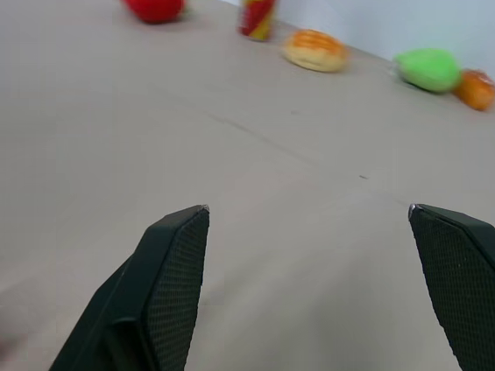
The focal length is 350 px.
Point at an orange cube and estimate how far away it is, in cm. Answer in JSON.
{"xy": [476, 91], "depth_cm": 48.7}
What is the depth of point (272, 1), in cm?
50.5
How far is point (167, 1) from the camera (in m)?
0.487
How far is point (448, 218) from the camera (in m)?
0.083
